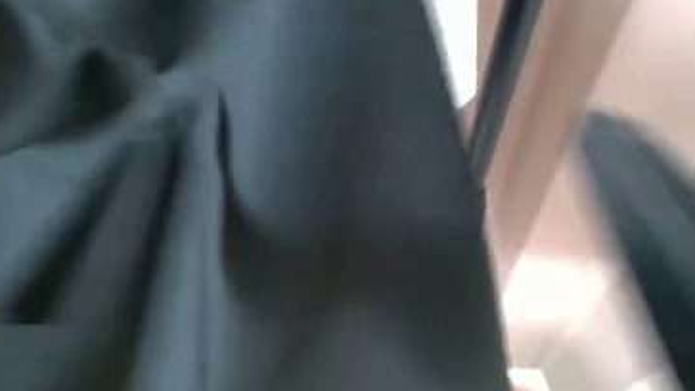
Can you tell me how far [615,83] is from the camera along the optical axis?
0.616 m

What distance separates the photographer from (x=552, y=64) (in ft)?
2.149

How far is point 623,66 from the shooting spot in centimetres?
59.7

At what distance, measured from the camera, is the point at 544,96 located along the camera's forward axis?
694 millimetres

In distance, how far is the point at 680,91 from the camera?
0.572m

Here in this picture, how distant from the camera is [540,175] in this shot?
0.785 meters

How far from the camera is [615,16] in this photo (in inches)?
22.12

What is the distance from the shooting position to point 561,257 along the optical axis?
2.863 ft
